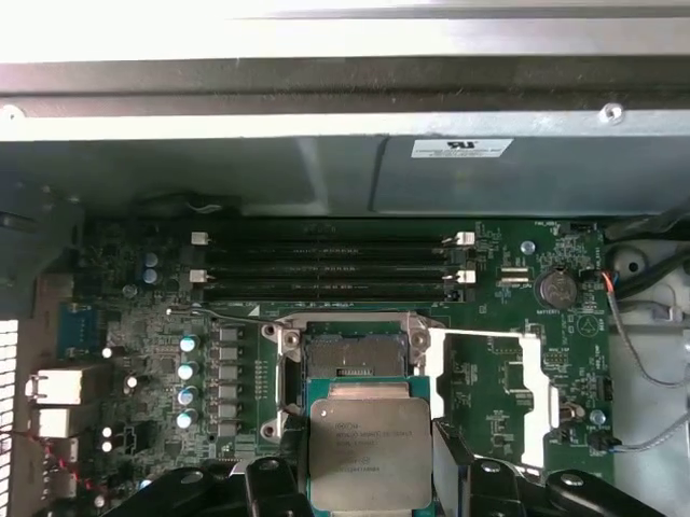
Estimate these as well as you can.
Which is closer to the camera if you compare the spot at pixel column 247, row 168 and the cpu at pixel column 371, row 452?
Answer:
The cpu at pixel column 371, row 452 is nearer.
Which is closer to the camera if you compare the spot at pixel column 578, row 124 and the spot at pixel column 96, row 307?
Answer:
The spot at pixel column 578, row 124 is nearer.
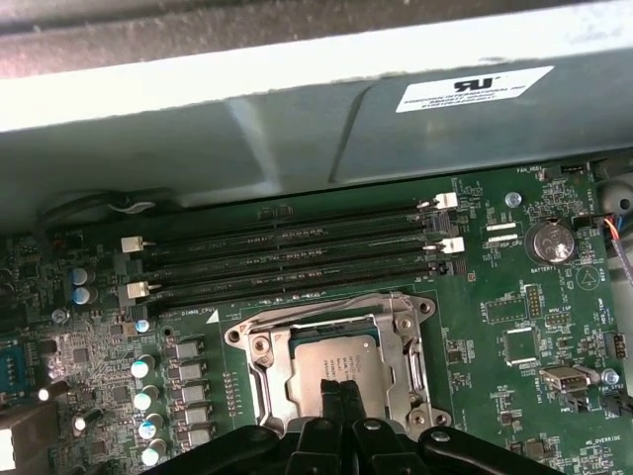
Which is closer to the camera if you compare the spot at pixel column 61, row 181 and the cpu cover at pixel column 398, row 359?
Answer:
The spot at pixel column 61, row 181 is nearer.
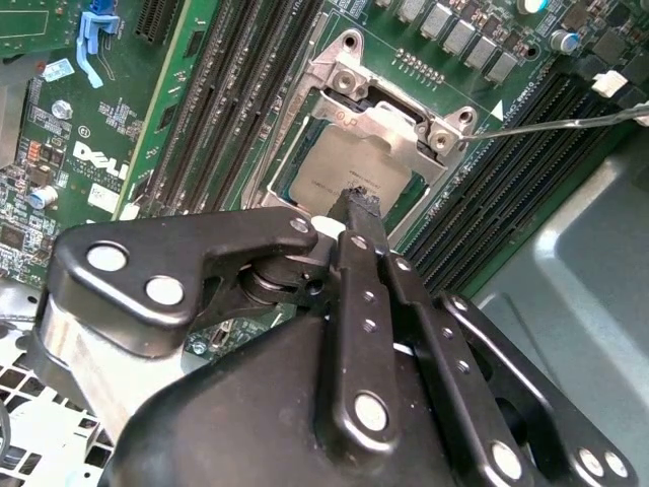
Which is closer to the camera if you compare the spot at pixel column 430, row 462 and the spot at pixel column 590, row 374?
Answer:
The spot at pixel column 430, row 462 is nearer.
